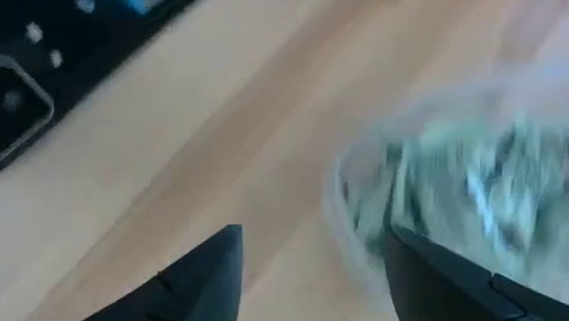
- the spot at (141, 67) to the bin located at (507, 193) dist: 20.1 cm
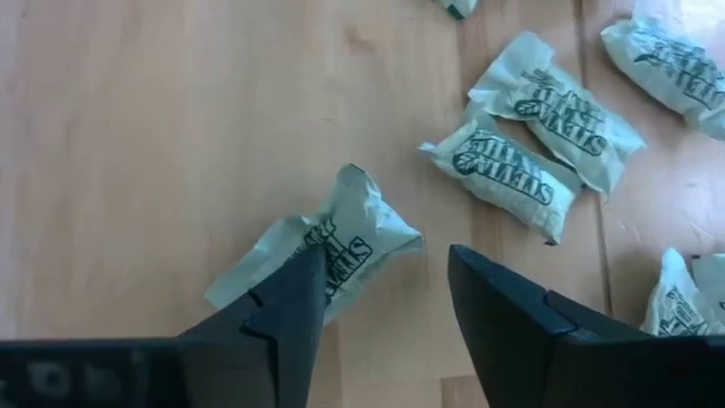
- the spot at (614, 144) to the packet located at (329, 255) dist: 9.8 cm
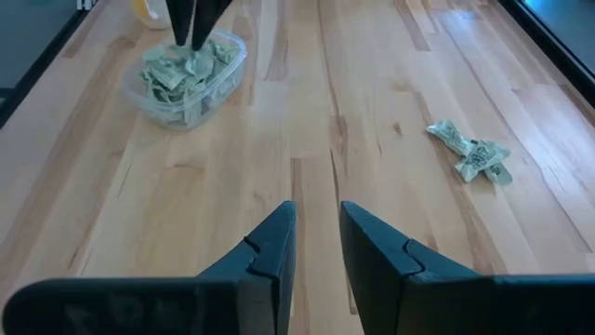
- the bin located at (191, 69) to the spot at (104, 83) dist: 13.8 cm
